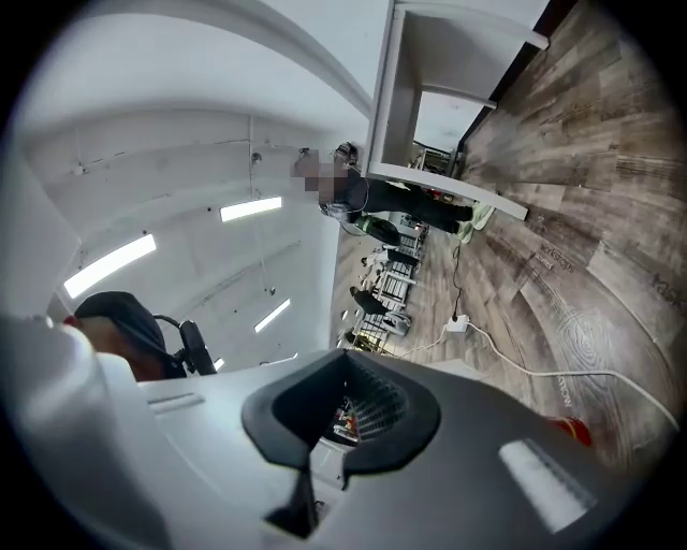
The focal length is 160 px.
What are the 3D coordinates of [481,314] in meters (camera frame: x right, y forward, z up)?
(0.636, 0.629, -0.209)

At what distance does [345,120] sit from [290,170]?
5.154ft

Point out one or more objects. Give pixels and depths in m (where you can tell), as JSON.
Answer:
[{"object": "white plug block", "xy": [459, 322], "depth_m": 0.772}, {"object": "thin white cable", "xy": [575, 373]}, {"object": "grey-brown wood plank floor", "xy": [601, 183]}]

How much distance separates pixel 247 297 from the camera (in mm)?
3625

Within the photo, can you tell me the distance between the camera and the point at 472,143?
1.443m

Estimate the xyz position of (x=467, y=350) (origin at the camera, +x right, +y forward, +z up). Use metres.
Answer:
(0.570, 0.621, -0.382)

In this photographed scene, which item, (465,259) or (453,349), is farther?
(465,259)

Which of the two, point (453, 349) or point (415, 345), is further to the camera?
point (415, 345)

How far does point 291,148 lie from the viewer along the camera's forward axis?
2.681m

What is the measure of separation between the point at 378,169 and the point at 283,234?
3739mm

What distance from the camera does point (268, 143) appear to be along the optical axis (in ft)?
7.143

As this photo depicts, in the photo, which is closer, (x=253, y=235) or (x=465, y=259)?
(x=465, y=259)

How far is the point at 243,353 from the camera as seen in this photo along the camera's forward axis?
3.982 meters

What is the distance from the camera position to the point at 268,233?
3457 millimetres

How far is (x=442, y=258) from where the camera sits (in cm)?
182.4

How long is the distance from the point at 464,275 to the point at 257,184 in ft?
10.692

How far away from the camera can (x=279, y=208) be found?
135.33 inches

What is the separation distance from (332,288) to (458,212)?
4219 mm
